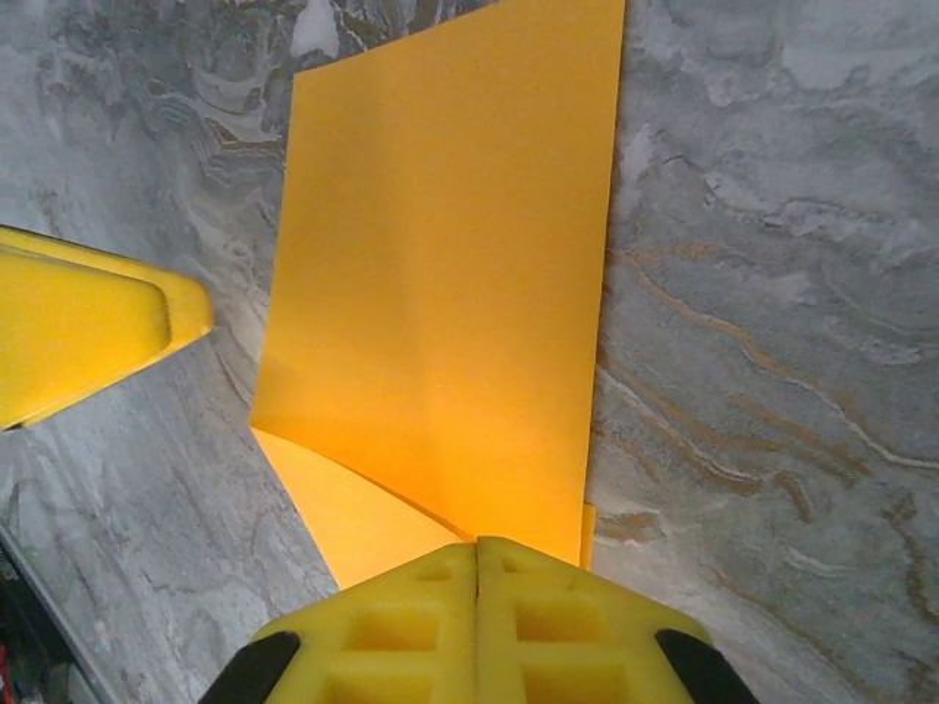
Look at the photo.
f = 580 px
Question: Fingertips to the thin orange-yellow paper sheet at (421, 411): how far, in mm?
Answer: 52 mm

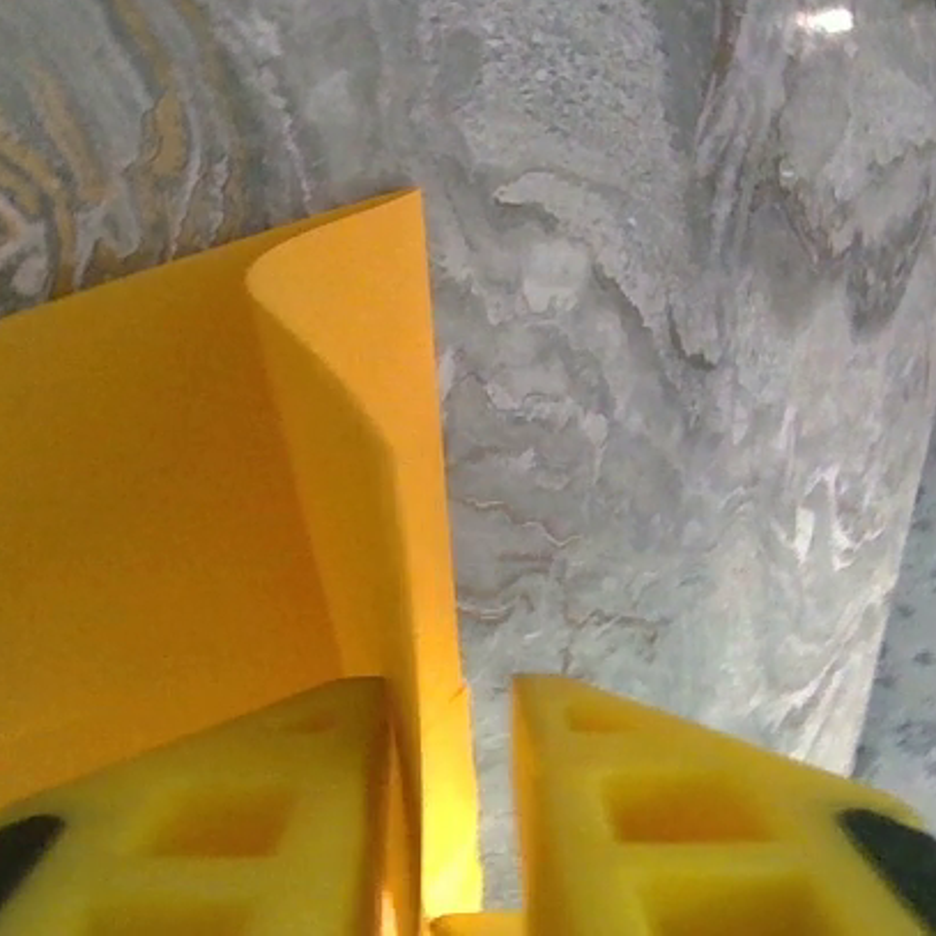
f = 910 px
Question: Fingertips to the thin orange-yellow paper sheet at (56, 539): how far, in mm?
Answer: 47 mm

